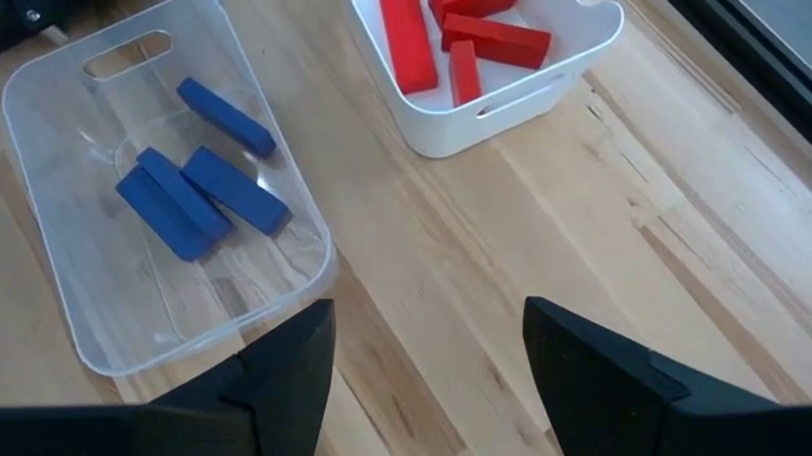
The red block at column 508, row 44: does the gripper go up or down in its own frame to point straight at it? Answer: up
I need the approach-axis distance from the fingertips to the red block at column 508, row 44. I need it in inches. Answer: 9.4 in
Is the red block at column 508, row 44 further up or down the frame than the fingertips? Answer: up
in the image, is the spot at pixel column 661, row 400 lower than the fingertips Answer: yes
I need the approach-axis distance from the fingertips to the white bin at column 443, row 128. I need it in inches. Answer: 6.6 in
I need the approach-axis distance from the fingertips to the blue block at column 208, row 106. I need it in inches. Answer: 8.8 in
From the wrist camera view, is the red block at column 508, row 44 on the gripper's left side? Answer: no
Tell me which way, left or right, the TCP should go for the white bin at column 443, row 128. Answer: right
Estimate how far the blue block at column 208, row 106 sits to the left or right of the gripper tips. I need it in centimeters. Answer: left: 14.2 cm
